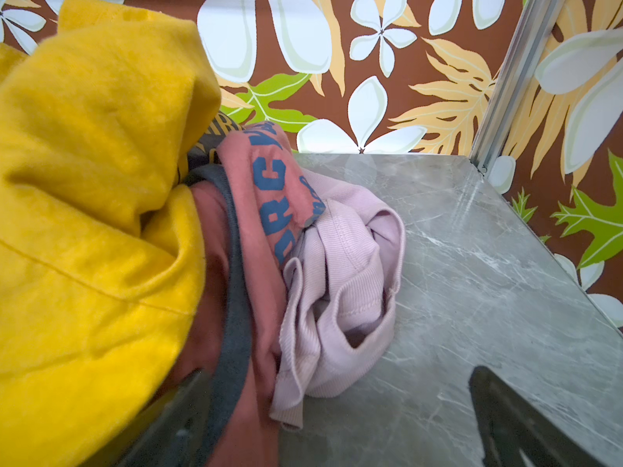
Right or left? Which way must the large yellow garment near x=86, y=248 be moved for it to appear horizontally centred in the photo?
right
For the gripper to avoid the large yellow garment near x=86, y=248, is the correct image-space direction down or up?
down
Determine if the large yellow garment near x=86, y=248 sits right or left of the cloth near x=343, y=268 in the picture.
left
From where the camera sits, is the large yellow garment near x=86, y=248 closer or farther than the cloth near x=343, y=268?
closer
